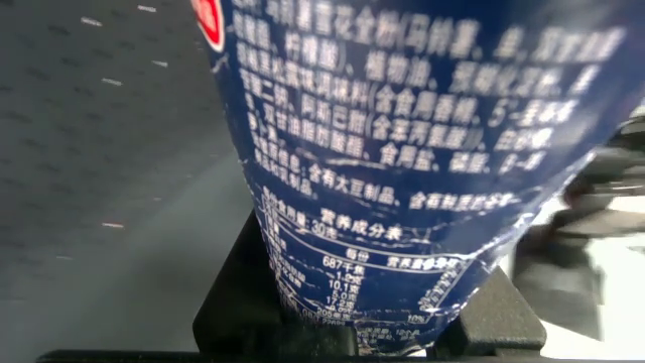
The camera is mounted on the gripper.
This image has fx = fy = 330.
the surface at (x=110, y=136) depth - 31 cm
nearer of the surface at (x=152, y=194) and the surface at (x=41, y=67) - The surface at (x=41, y=67)
nearer item, the surface at (x=197, y=49) vs the surface at (x=46, y=342) - The surface at (x=46, y=342)
distance between the surface at (x=110, y=136) and the surface at (x=33, y=94) - 7 cm
measured depth of the surface at (x=119, y=305) - 31 cm
depth to the surface at (x=33, y=94) - 24 cm
